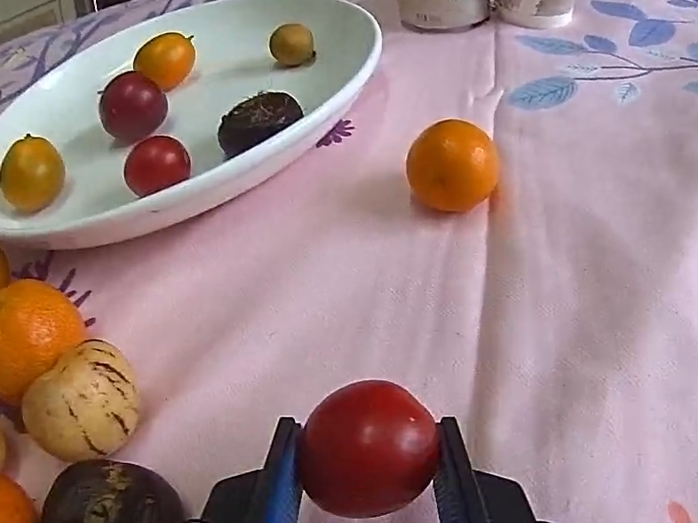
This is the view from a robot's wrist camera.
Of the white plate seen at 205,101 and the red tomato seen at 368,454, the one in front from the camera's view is the red tomato.
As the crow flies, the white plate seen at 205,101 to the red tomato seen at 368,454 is 26.8 centimetres.
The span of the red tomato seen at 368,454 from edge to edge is 2.9 centimetres.
